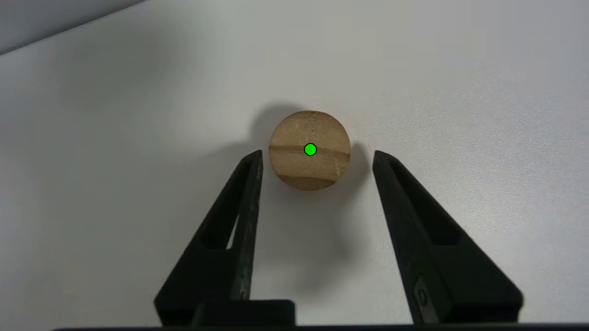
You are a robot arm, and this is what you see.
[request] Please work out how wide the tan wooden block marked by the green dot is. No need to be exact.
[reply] 3 cm.
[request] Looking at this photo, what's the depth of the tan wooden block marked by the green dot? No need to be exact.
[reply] 12 cm.
